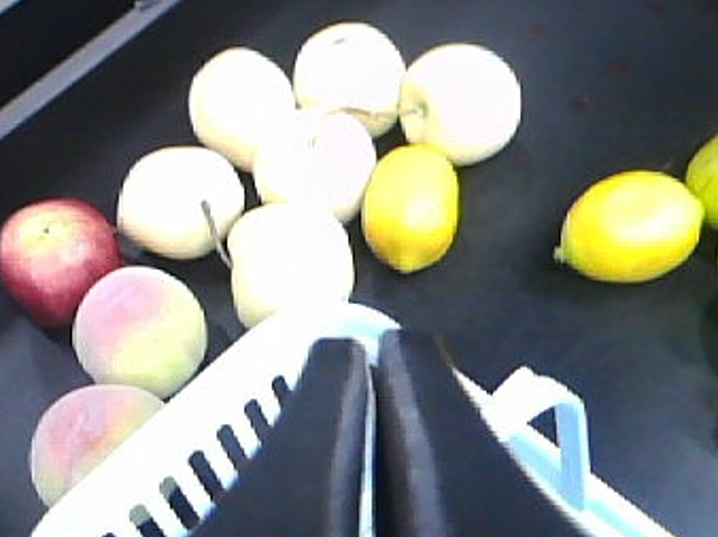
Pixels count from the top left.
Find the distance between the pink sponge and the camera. This photo doesn't show any pink sponge.
At which pixel can you see the red apple, and how far away, in millimeters? (56, 257), 648 millimetres
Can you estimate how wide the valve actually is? I'd need a view that shows the valve, and this one doesn't.
